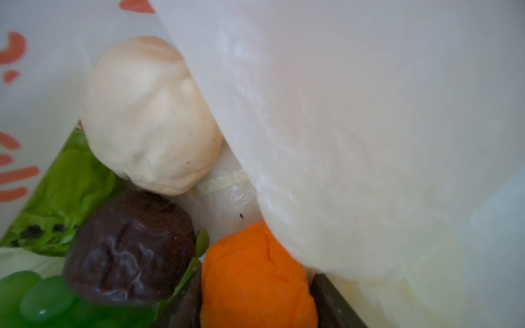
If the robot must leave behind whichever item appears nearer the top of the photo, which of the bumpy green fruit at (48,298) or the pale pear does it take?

the bumpy green fruit

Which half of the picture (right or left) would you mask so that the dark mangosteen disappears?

left

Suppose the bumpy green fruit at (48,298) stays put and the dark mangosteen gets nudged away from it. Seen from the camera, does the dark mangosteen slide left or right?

right

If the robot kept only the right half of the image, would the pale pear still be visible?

no

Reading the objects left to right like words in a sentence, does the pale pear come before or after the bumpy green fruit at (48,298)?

after

